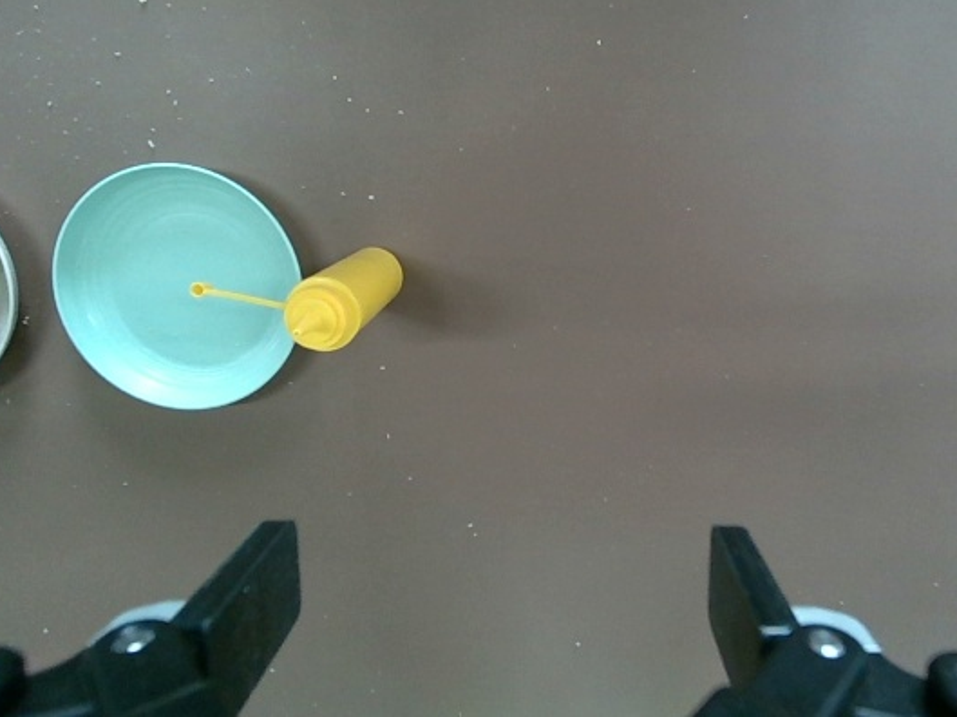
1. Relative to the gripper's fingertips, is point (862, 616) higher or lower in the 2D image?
In the 2D image, point (862, 616) appears lower than the gripper's fingertips.
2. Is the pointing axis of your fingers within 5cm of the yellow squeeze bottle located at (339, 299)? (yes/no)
no
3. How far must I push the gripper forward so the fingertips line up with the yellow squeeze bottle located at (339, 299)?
Estimated 271mm.
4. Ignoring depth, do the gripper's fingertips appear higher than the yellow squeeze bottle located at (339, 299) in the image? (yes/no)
No.
